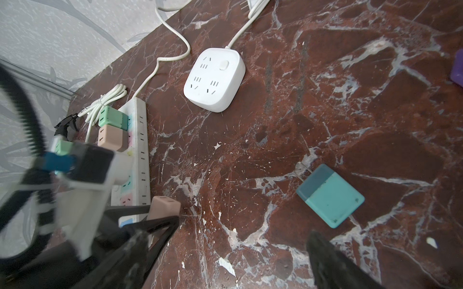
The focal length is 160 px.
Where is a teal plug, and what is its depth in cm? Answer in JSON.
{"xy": [325, 192], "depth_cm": 16.2}
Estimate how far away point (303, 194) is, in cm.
17.1
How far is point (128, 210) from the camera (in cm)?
21.6
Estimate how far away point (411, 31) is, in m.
0.184
